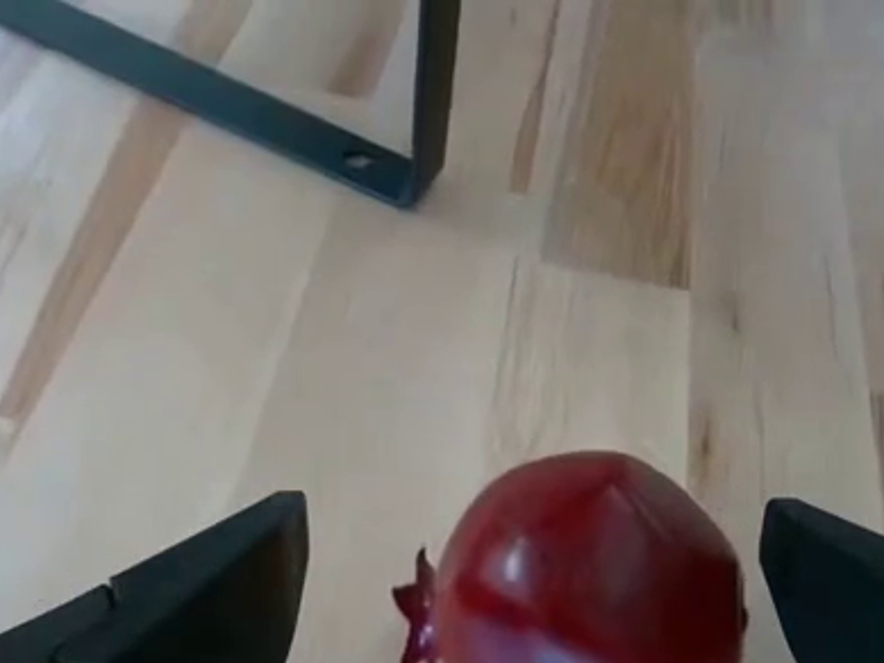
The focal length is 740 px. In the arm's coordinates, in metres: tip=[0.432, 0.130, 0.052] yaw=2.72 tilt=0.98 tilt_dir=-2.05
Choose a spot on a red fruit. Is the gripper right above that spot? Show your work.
Red fruit: pixel (578, 616)
Spot straight below the gripper: (543, 543)
Gap right in the picture ≈ 0.003 m
Gap up in the picture ≈ -0.013 m
Picture right, in the arm's axes = (cos(yaw), sin(yaw)) = (cos(2.72), sin(2.72)) = (-0.912, 0.409)
Picture up, in the arm's axes = (-sin(yaw), cos(yaw)) = (-0.409, -0.912)
Move = gap right × picture right + gap up × picture up = 0.003 × (-0.912, 0.409) + (-0.013) × (-0.409, -0.912) = (0.003, 0.013) m
Target = tip + move = (0.432, 0.130) + (0.003, 0.013) = (0.435, 0.143) m
Length of the move = √(0.003² + 0.013²) = 0.013 m
Lined up (within 0.02 m)? 0.013 < 0.02, so yes
